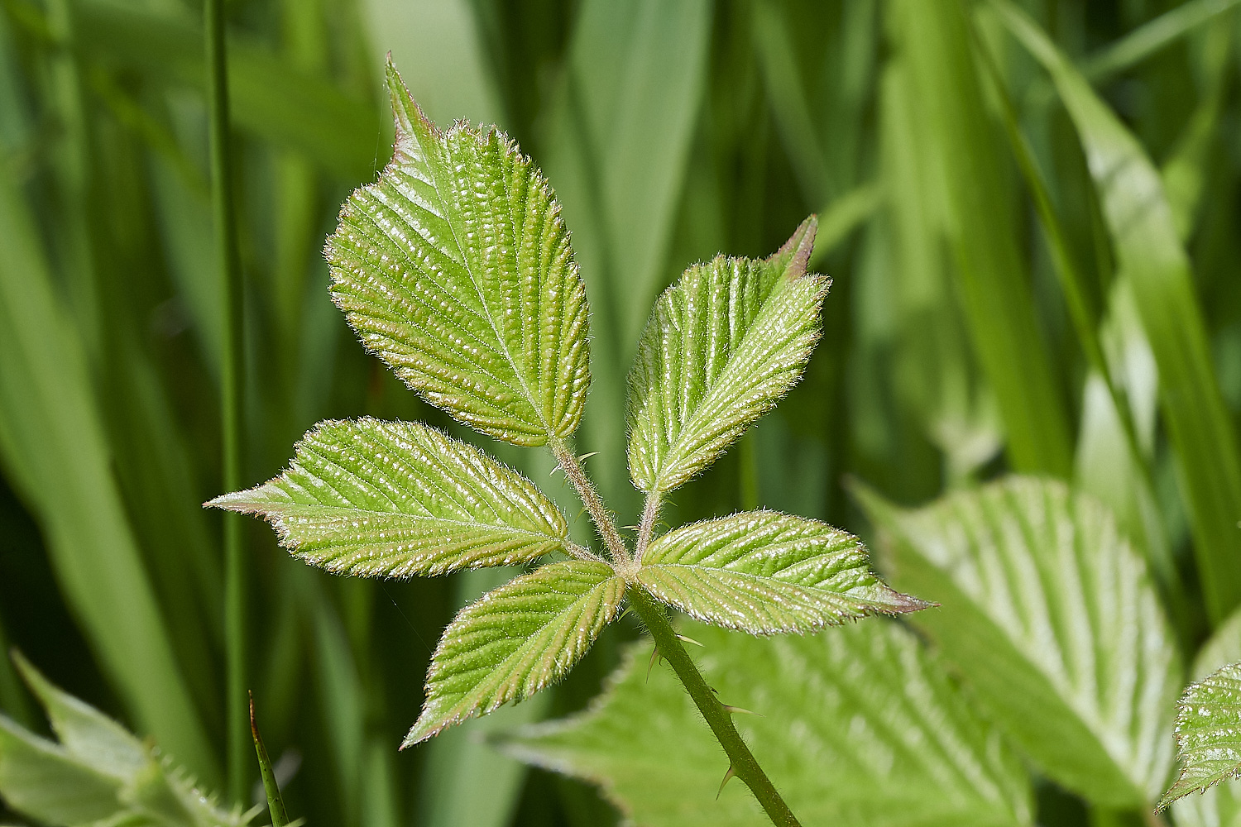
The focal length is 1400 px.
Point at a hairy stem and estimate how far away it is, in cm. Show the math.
Position in the image: (592, 504)
Opposite edges: (555, 439), (630, 568)
Apparent span = sqrt((630 - 555)^2 + (568 - 439)^2) = 149 px
Actual span: about 1.9 cm
Depth = focal length * actual span / apparent span = 1400 * 1.9 / 149 = 17.9 cm
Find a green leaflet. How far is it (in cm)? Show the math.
Position in the image: (467, 279)
Opposite edges: (389, 67), (541, 442)
Apparent span = sqrt((541 - 389)^2 + (442 - 67)^2) = 405 px
Actual span: about 5.4 cm
Depth = focal length * actual span / apparent span = 1400 * 5.4 / 405 = 18.7 cm
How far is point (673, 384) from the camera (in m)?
0.187
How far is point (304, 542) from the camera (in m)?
0.167
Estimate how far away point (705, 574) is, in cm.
17.0
